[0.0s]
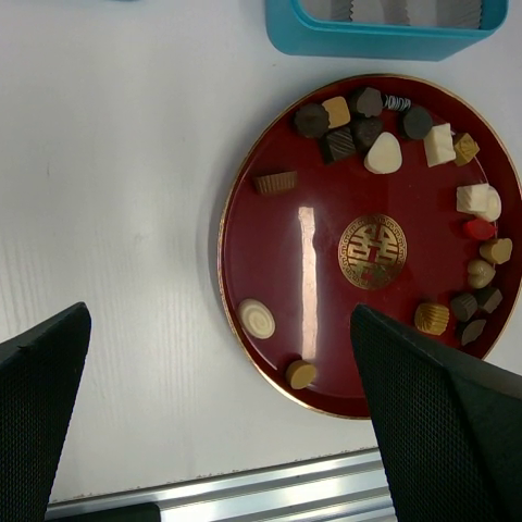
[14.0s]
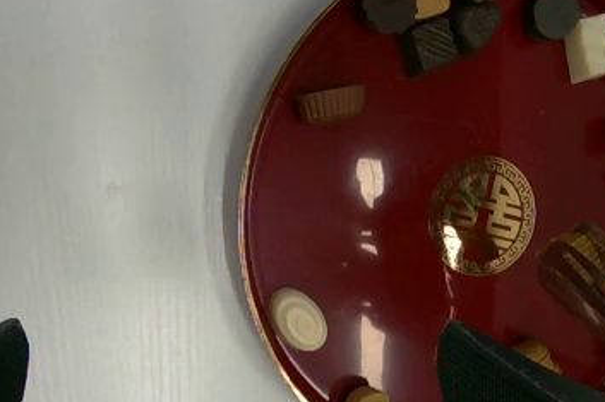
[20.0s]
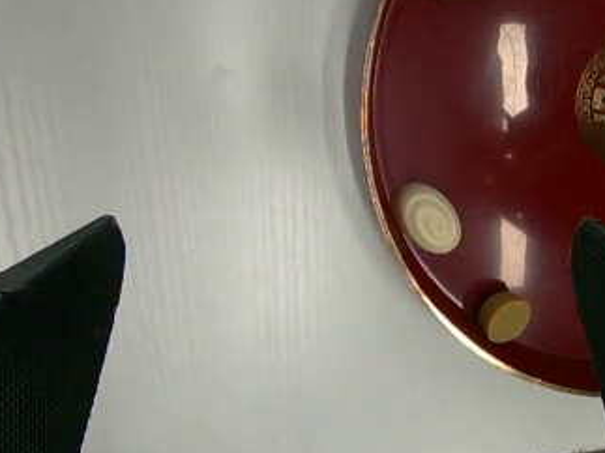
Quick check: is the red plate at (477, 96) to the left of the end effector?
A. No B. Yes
A
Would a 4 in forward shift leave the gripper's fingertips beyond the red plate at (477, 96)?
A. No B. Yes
A
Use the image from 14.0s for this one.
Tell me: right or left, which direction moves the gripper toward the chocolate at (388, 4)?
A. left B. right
B
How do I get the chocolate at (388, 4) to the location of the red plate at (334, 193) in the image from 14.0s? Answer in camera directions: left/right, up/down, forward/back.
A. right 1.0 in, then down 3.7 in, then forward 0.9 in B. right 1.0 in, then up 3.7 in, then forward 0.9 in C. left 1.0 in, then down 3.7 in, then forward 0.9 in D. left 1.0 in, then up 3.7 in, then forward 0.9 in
C
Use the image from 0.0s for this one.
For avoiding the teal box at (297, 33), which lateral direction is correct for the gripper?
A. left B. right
A
